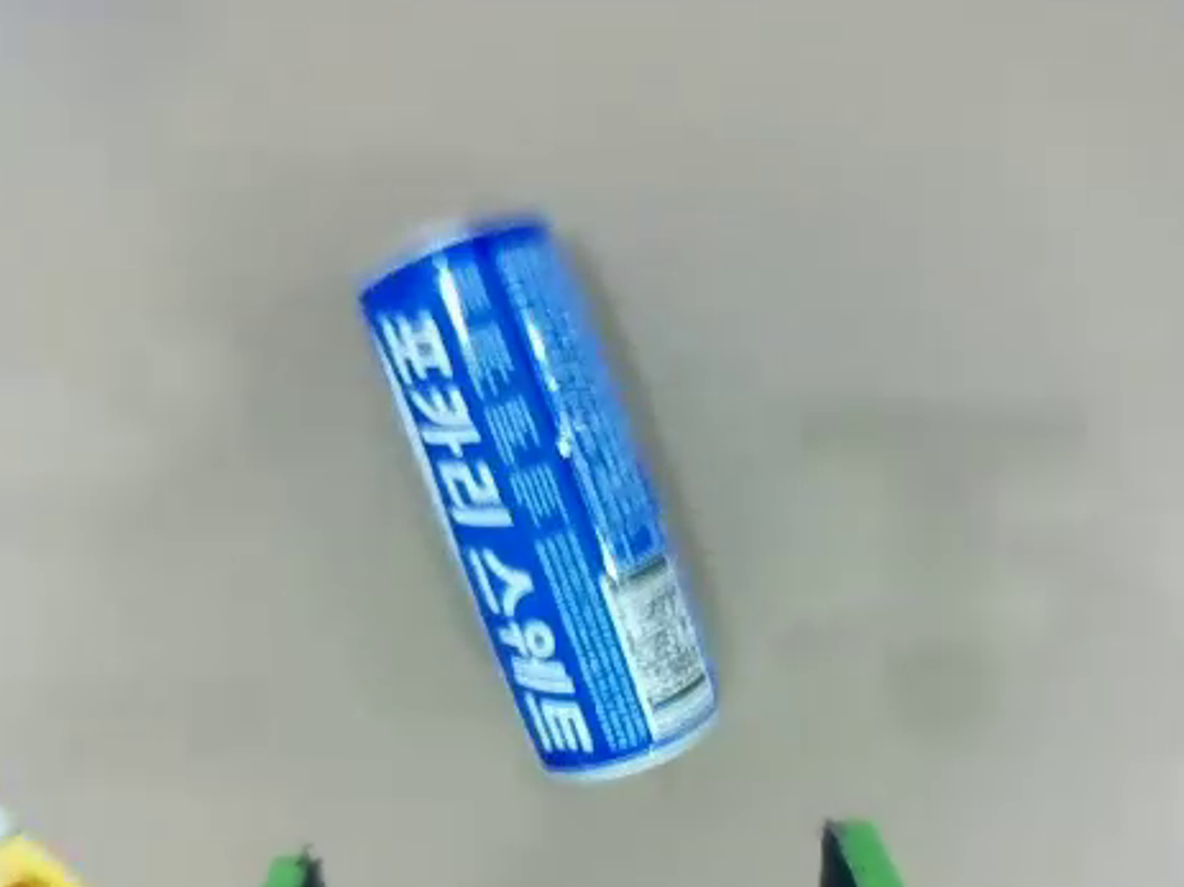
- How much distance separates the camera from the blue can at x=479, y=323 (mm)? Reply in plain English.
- The camera is separated from the blue can at x=479, y=323 by 195 mm.
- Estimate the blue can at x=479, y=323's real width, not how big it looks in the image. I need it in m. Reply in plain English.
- The blue can at x=479, y=323 measures 0.048 m across.
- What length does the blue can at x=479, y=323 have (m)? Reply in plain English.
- Judging from the image, the blue can at x=479, y=323 is about 0.132 m long.
